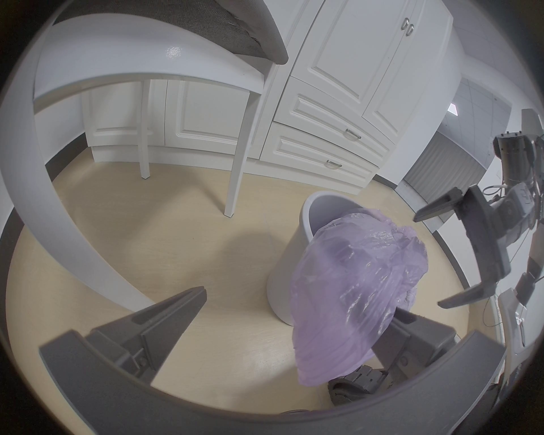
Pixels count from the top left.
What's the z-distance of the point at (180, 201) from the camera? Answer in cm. 43.2
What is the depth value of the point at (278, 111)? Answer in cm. 48.4
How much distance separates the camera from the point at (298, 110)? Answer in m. 0.491
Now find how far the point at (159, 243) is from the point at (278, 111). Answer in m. 0.591
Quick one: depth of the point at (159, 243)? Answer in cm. 31.6
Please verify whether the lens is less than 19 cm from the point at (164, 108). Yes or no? no
